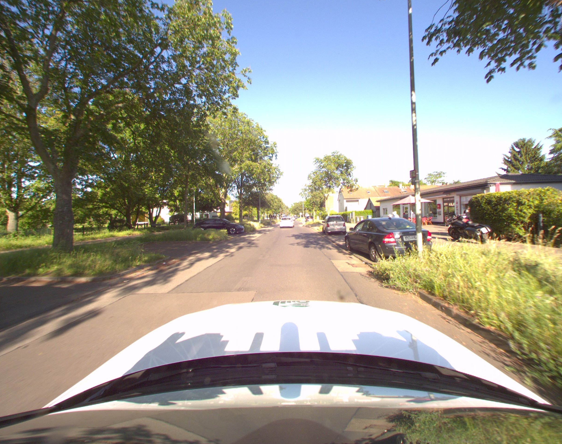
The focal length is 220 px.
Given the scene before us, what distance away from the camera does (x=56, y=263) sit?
7.09 metres

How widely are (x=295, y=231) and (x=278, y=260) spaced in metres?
13.7

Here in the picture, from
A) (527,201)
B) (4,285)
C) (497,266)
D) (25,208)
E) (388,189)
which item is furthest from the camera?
(388,189)

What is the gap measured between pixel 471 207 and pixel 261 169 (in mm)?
17697

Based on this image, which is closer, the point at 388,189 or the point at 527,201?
the point at 527,201

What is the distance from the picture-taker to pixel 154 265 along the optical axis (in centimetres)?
800

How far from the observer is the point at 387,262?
17.8ft

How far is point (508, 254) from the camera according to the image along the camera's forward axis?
3.78 metres

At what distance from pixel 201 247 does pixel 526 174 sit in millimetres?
57474

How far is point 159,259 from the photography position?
339 inches

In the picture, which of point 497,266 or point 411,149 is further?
point 411,149

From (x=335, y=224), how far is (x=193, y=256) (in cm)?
1137

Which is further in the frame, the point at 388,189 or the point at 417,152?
the point at 388,189

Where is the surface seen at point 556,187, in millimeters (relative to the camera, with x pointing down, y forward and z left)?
(-2421, 15363, -19727)

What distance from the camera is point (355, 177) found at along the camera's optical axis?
902 inches

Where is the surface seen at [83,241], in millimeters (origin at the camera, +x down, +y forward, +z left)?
(653, 7993, 6772)

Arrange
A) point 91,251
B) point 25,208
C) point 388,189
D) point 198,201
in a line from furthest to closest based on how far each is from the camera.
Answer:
point 388,189, point 198,201, point 25,208, point 91,251

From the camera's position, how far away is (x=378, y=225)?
23.9 ft

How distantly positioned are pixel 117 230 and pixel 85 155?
18.0 metres

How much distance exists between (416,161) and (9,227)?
852 inches

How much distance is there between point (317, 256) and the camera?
342 inches

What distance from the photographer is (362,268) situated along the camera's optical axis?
6.72 meters

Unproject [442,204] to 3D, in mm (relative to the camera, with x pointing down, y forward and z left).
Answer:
(-1668, 21099, -15568)
